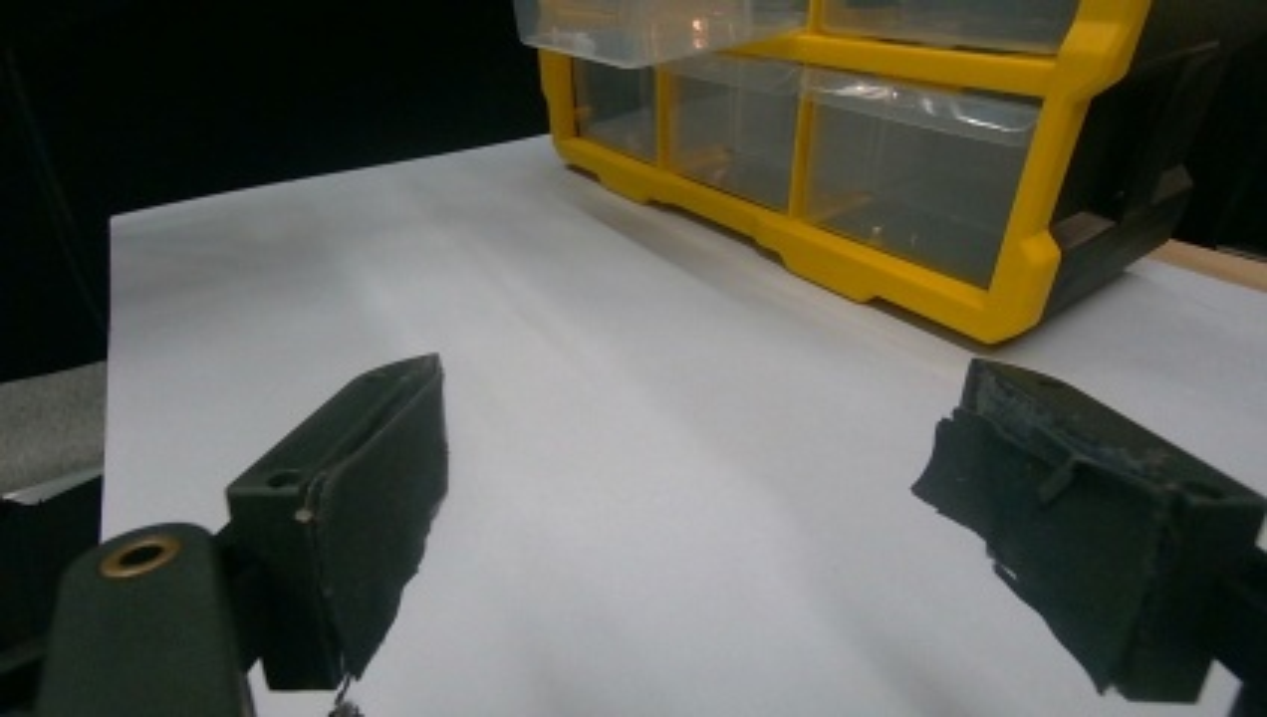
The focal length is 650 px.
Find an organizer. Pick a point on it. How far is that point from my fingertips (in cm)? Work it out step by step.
Where the fingertips would meet: at (683, 395), depth ≈ 11.2 cm
Organizer: at (924, 141), depth ≈ 28.4 cm
Forward = object depth - fingertip depth = 28.4 - 11.2 = 17.2 cm
Right of the fingertips ≈ 12.0 cm
Down from the fingertips ≈ -10.1 cm
Straight-line distance = √(forward² + right² + down²) = √(17.2² + 12.0² + (-10.1)²) = 23.3 cm
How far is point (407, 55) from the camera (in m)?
0.755
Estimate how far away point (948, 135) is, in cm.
27.5
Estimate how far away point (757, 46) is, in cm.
33.4
